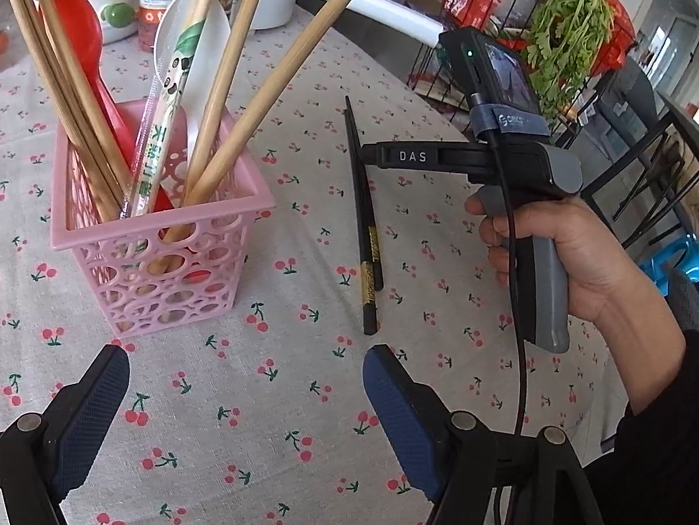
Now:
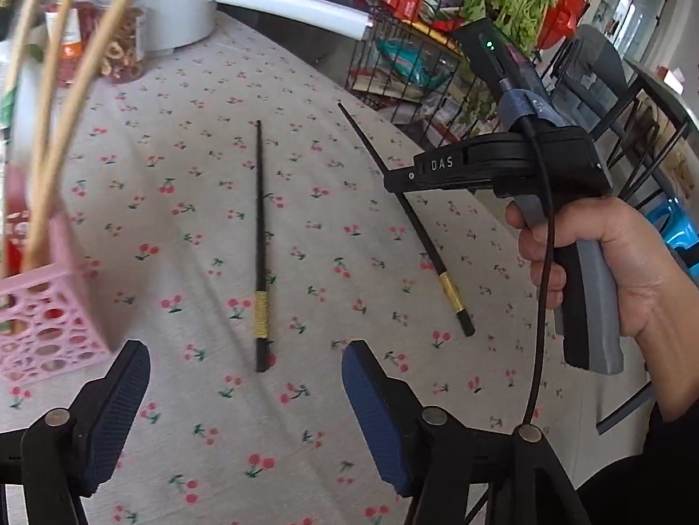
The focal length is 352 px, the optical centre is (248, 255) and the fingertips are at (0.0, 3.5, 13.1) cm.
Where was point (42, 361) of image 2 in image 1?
[163, 311]
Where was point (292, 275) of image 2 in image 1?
[389, 251]
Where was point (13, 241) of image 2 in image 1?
[166, 176]
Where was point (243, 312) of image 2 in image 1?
[350, 279]
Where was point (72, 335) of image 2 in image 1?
[214, 281]
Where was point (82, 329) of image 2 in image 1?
[227, 276]
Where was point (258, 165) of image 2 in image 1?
[351, 149]
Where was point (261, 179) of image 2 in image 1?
[356, 161]
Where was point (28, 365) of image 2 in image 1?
[148, 314]
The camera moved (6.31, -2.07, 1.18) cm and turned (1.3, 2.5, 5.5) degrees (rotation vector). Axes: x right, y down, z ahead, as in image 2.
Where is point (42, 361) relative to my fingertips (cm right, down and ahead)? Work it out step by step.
In image 1: (163, 311)
Lens distortion: too large to triangulate
Estimated depth ≈ 15.9 cm
Right of the camera ≈ -11.1 cm
Down from the camera ≈ 5.7 cm
Offset = (right, down, depth) − fingertips = (-11.1, 5.7, 15.9) − (0.0, 3.5, 13.1) = (-11.1, 2.2, 2.8) cm
Between the fingers? no
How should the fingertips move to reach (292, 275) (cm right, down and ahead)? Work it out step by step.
In image 1: (389, 251)
Lens distortion: too large to triangulate
Estimated depth ≈ 24.1 cm
Right of the camera = (x − centre x) × depth / focal length = (292 − 248) × 24.1 / 352 = 3.0 cm
Down from the camera = (y − centre y) × depth / focal length = (275 − 255) × 24.1 / 352 = 1.4 cm
Offset = (right, down, depth) − fingertips = (3.0, 1.4, 24.1) − (0.0, 3.5, 13.1) = (3.0, -2.1, 11.0) cm
Between the fingers? no
